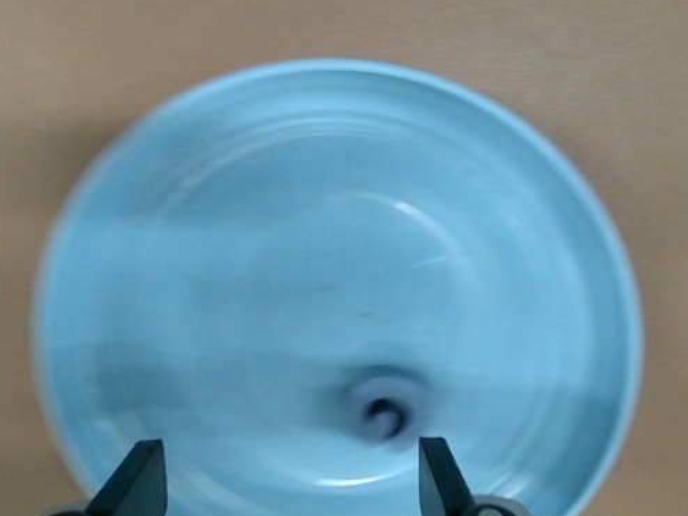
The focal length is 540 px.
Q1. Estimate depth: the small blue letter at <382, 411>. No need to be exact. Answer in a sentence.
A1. The camera is 19 centimetres from the small blue letter at <382, 411>.

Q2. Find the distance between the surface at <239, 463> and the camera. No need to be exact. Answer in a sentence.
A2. The camera is 21 centimetres from the surface at <239, 463>.

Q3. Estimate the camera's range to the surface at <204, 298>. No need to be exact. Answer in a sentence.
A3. That's 19 centimetres.

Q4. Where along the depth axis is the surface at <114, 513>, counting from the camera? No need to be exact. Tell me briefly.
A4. Close to 11 centimetres.

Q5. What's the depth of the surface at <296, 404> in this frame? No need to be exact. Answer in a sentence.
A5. It's 20 centimetres away.

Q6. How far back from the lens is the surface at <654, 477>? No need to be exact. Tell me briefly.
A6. Close to 21 centimetres.

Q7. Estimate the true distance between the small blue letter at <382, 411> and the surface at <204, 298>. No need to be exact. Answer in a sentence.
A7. It comes to 8 centimetres.

